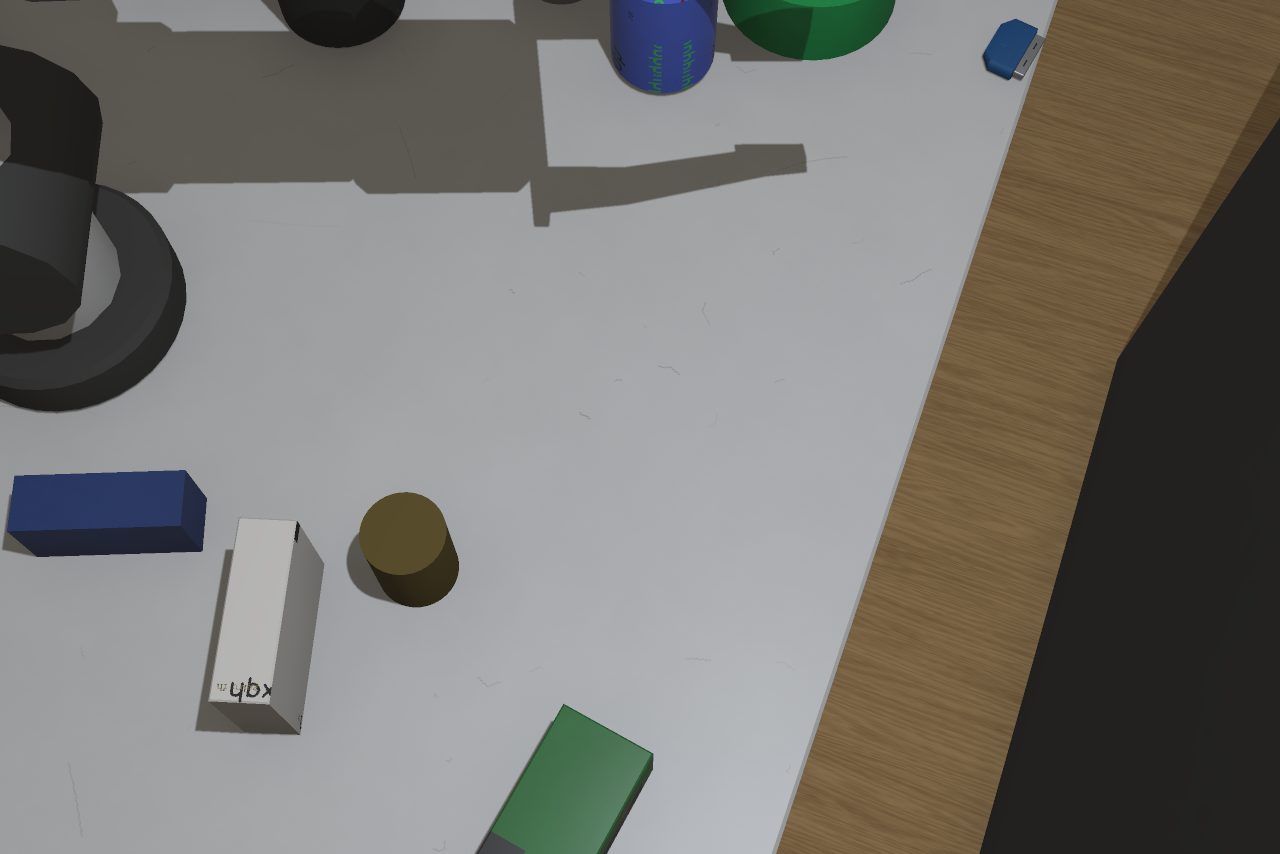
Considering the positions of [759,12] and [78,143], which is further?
[759,12]

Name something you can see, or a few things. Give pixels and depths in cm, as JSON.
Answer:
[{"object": "plug", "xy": [1012, 49], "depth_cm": 87.2}, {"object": "cylinder", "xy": [409, 549], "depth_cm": 70.7}]

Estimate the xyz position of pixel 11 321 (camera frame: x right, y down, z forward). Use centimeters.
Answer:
(-29.9, -5.0, 71.8)

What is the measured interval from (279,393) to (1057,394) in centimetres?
90.4

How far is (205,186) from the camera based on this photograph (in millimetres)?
847

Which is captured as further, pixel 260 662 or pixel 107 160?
pixel 107 160

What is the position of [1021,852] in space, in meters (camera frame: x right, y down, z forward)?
(0.285, 0.318, 1.127)

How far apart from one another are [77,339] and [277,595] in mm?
193

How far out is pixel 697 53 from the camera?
0.842 meters

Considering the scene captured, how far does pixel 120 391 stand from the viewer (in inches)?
31.13

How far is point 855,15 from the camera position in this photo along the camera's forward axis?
0.850 meters

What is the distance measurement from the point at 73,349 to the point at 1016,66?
542mm

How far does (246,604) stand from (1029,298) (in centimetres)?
103.1

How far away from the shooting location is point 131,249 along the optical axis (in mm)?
791

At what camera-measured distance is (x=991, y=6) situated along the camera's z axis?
896 millimetres

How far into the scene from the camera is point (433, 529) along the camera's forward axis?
0.710 meters

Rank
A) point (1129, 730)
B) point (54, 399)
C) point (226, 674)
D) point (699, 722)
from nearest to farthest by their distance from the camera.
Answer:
point (226, 674) < point (699, 722) < point (54, 399) < point (1129, 730)

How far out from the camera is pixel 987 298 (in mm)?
1516
